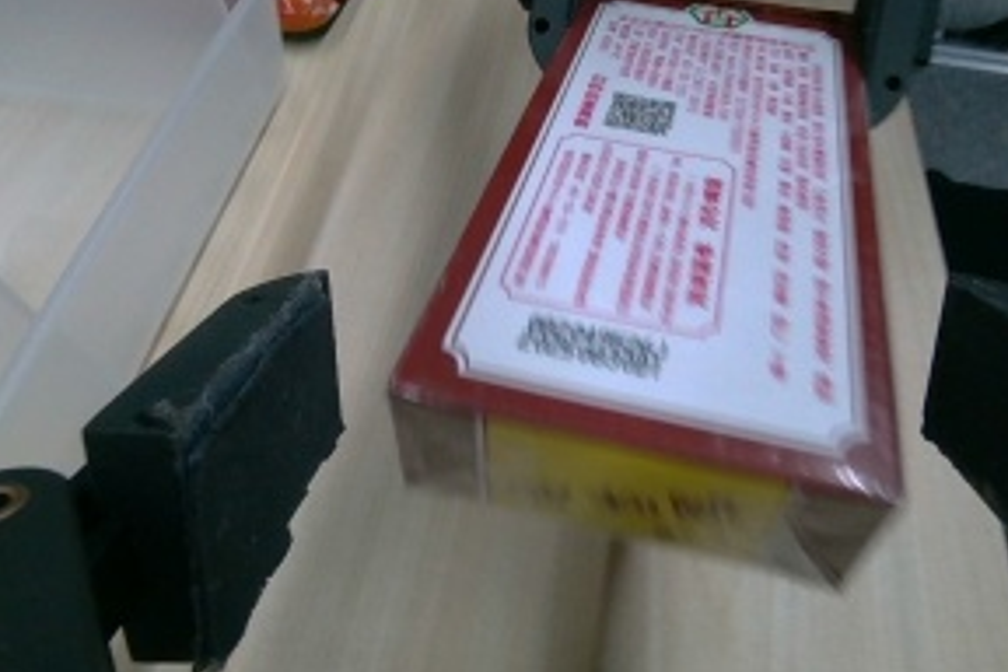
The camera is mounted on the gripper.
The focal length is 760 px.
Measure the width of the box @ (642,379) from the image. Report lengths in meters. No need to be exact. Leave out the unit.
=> 0.06
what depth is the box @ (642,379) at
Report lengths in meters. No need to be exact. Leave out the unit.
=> 0.09
